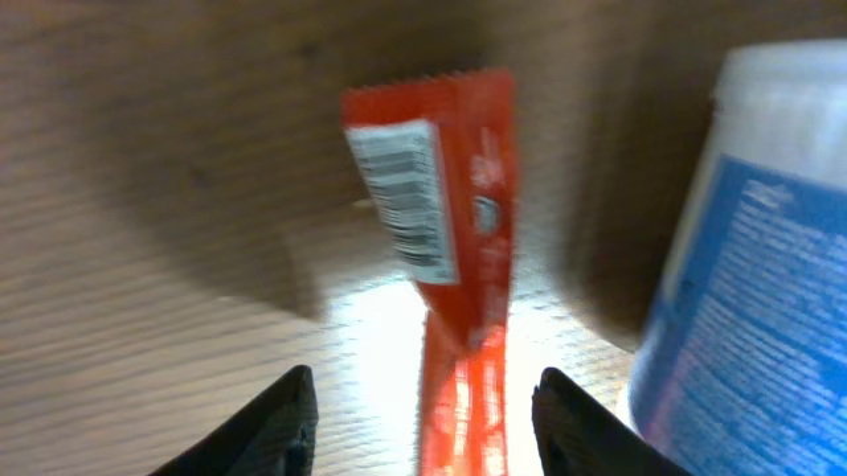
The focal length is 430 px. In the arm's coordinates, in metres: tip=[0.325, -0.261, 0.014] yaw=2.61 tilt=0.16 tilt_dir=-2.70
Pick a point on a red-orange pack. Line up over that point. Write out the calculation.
Red-orange pack: pixel (430, 138)
Going straight down, the gripper lands at: (416, 339)
Error right in the picture ≈ 0.001 m
Error up in the picture ≈ 0.055 m
Picture right, in the arm's axes = (cos(yaw), sin(yaw)) = (cos(2.61), sin(2.61)) = (-0.862, 0.507)
Picture up, in the arm's axes = (-sin(yaw), cos(yaw)) = (-0.507, -0.862)
Move = error right × picture right + error up × picture up = 0.001 × (-0.862, 0.507) + 0.055 × (-0.507, -0.862) = (-0.029, -0.047) m
Target = tip + move = (0.325, -0.261) + (-0.029, -0.047) = (0.296, -0.308) m
Distance to move = √((-0.029)² + (-0.047)²) = 0.055 m
Lined up before moving (within 0.02 m)? 0.055 ≥ 0.02, so no
